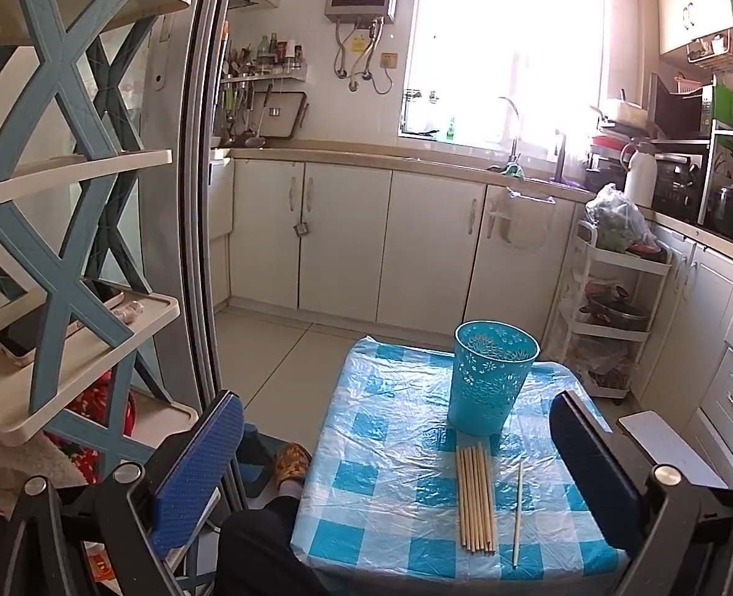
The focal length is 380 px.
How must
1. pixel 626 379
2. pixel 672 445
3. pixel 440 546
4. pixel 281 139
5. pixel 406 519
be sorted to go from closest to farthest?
pixel 440 546
pixel 406 519
pixel 672 445
pixel 626 379
pixel 281 139

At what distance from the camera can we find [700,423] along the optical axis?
2.470 feet

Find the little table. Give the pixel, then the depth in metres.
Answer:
[336,503], 0.434 metres

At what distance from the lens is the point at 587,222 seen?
3.877 feet

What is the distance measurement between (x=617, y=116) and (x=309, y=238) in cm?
156.4

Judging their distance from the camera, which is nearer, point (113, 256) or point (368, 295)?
point (113, 256)

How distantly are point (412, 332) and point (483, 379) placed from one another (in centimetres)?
115.4

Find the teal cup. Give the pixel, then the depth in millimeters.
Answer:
[493,383], 525 millimeters

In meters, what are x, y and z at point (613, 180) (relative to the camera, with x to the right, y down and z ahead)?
(1.191, -0.568, 1.492)

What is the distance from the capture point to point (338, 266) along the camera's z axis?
1.633 metres

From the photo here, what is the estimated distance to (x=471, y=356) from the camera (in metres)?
0.531

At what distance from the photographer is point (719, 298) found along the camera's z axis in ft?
2.521

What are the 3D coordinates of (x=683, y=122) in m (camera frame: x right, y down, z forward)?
(1.494, -0.834, 1.183)

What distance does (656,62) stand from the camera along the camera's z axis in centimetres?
128.4

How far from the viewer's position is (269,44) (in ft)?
5.687

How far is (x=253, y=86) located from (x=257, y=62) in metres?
0.145

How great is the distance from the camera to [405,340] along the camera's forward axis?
5.557 feet

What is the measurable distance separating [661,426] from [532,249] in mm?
856

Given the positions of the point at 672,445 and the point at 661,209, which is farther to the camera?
the point at 661,209

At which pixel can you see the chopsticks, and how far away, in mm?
(478, 497), 450 mm
